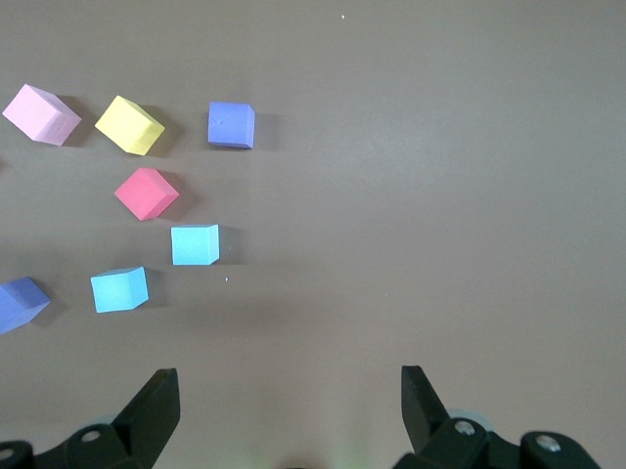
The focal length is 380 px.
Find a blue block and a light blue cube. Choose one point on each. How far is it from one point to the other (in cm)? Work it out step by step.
Blue block: at (120, 288), depth ≈ 59.0 cm
Light blue cube: at (194, 241), depth ≈ 59.2 cm
Difference in the image plane ≈ 13.7 cm
Depth difference = 59.2 - 59.0 = 0.2 cm
Straight-line distance = √(difference in the image plane² + depth difference²) = √(13.7² + 0.2²) = 13.7 cm
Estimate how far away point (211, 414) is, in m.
0.69
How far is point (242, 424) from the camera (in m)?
0.69
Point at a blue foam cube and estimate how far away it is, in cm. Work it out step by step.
Pixel: (231, 119)
Opposite edges: (209, 123), (254, 126)
Size in pixels = √((254 - 209)² + (126 - 123)²) = 45 px
True size ≈ 6.8 cm
Distance = focal length × true size / size in pixels = 380 × 6.8 / 45 = 57.4 cm
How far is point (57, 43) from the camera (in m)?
0.62
